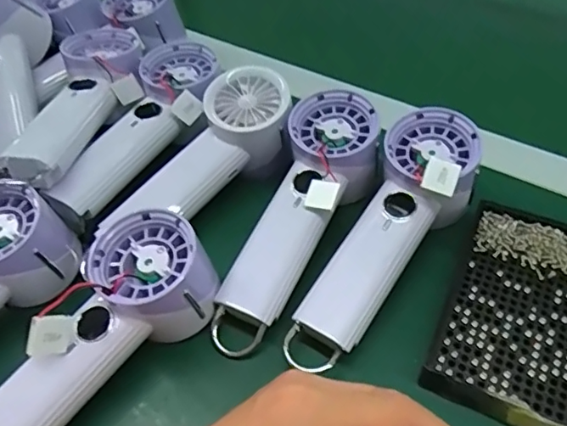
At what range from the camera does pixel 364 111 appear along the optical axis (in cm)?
38.3

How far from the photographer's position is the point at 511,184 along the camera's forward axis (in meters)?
0.41

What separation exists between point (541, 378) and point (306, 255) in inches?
6.07

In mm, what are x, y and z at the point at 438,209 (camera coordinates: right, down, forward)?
(103, -3, 355)

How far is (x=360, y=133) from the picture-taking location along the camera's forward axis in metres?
0.38

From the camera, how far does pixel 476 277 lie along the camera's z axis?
13.42 inches

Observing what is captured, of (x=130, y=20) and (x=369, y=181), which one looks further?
(x=130, y=20)

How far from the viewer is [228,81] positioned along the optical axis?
1.335ft

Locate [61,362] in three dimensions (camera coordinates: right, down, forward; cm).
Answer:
(-12.1, 8.2, 29.7)

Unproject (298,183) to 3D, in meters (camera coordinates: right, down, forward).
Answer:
(0.010, -0.020, 0.366)

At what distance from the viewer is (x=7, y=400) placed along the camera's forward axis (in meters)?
0.29

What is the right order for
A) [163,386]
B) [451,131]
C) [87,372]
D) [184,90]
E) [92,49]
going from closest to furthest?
1. [87,372]
2. [163,386]
3. [451,131]
4. [184,90]
5. [92,49]

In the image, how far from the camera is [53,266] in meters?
0.34

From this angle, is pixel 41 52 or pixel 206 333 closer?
pixel 206 333

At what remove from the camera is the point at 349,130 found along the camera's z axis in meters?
0.38

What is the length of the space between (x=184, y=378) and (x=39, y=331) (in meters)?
0.09

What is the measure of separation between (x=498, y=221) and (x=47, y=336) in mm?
288

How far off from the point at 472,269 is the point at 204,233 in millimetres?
180

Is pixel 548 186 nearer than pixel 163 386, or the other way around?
pixel 163 386

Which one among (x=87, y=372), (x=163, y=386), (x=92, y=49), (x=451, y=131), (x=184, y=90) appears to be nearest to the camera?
(x=87, y=372)

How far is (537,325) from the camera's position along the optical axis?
0.32m

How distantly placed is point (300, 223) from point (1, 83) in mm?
278

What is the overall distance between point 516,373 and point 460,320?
0.04 metres
